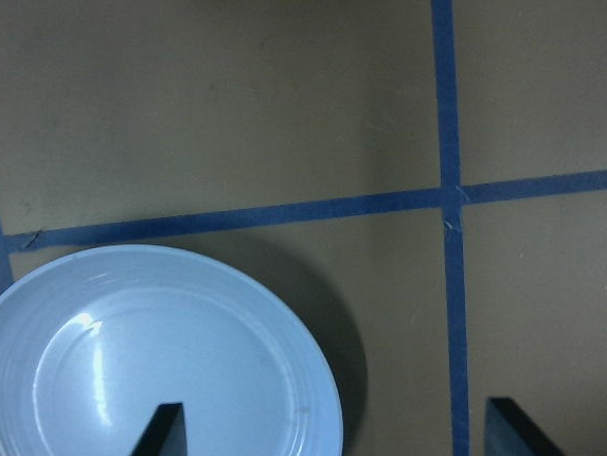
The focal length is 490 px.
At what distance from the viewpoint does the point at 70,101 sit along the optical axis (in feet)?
0.785

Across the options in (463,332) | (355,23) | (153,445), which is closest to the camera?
(153,445)

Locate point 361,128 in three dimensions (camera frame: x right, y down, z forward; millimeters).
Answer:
(29, -49, 244)

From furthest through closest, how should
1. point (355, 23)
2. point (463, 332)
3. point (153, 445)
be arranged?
point (463, 332) → point (355, 23) → point (153, 445)

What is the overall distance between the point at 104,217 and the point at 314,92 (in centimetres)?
12.3

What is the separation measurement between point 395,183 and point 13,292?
194 millimetres

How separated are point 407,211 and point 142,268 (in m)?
0.136

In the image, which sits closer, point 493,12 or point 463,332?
point 493,12

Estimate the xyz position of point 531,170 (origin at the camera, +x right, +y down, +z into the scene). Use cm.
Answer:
(11.4, -2.9, 24.9)

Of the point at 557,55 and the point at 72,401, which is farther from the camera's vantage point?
the point at 72,401

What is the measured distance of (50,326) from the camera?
0.252 metres

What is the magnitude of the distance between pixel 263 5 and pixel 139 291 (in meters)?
0.153

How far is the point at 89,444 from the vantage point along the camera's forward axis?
27.1 cm

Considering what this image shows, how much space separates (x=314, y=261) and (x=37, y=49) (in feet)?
0.557

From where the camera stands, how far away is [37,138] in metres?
0.242

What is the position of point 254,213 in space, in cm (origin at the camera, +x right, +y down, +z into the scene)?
(-2.5, -0.7, 25.1)

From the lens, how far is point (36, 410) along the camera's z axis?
0.267m

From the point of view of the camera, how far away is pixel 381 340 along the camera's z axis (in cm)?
26.6

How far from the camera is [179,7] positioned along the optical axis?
23.2 centimetres

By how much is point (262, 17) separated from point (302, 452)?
0.735 ft

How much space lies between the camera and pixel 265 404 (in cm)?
26.6

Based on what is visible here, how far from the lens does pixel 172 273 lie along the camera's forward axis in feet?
0.799
